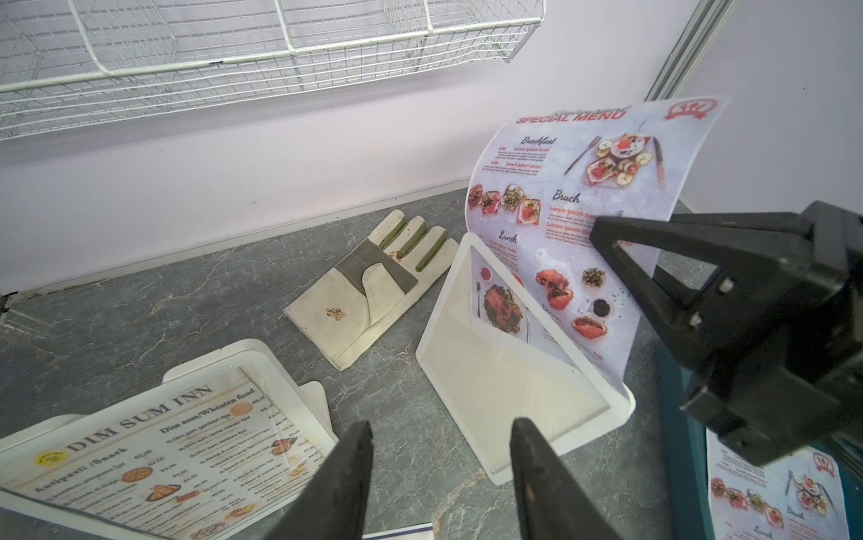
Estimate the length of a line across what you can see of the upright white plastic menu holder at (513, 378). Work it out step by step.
Actual span ≈ 17.7 cm
Edge pixels: (432, 312), (583, 444)
Apparent span = sqrt((583 - 432)^2 + (444 - 312)^2) = 201 px
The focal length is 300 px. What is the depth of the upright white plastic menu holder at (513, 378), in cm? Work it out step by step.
Depth = focal length * actual span / apparent span = 300 * 17.7 / 201 = 26.4 cm
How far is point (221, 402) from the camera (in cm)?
21.2
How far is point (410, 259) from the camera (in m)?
0.491
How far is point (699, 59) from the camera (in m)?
0.563
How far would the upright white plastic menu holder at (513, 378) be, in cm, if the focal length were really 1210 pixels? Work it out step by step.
Depth = focal length * actual span / apparent span = 1210 * 17.7 / 201 = 106.6 cm
